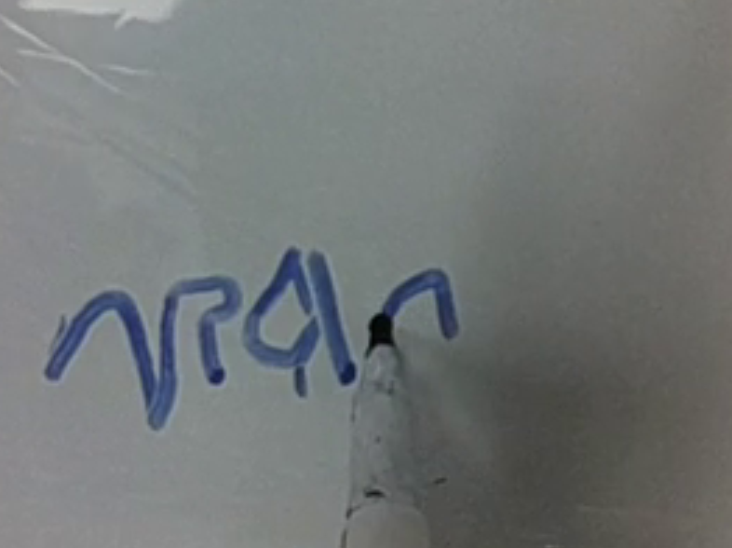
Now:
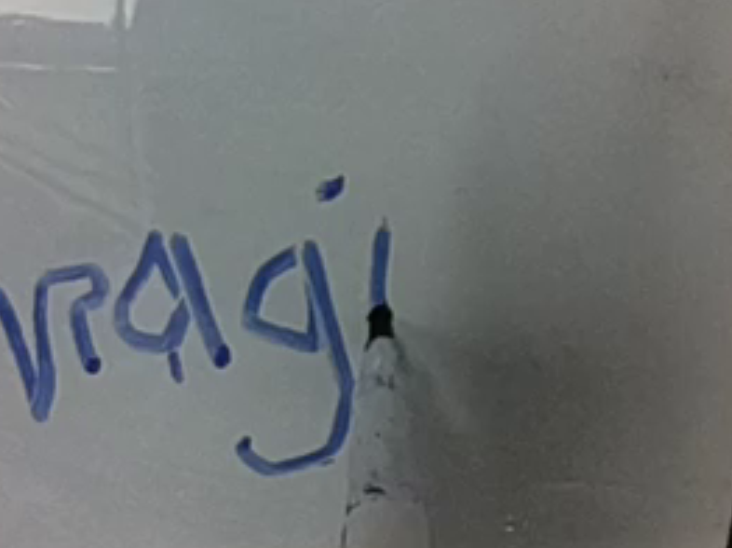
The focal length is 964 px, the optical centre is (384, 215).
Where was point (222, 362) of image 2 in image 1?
[347, 379]
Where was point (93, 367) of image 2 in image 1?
[216, 379]
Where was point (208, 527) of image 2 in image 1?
[313, 538]
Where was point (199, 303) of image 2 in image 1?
[330, 319]
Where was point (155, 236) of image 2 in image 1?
[292, 251]
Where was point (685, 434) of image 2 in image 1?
out of view
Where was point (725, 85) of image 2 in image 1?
out of view
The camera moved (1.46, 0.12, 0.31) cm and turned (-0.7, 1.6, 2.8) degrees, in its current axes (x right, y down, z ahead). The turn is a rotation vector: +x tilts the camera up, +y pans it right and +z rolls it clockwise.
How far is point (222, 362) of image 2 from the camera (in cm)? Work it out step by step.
Same point in image 1: (347, 379)
Lens distortion: small
Corrected for the turn = (347, 379) rotated by (0.7, -1.6, -2.8) degrees = (328, 369)
Parallax in x = 328 - 222 = 106 px
Pixels from centre = 328 - 384 = -56 px
Depth = (focal length * move right - pixels from centre * move ahead) / parallax = (964 * 1.46 - (-56) * 0.31) / 106 = (1407.44 - (-17.36)) / 106 = 1424.8 / 106 = 13.4 cm
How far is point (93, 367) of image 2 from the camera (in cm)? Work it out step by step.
Same point in image 1: (216, 379)
Lens distortion: too large to triangulate
Depth ≈ 13.1 cm
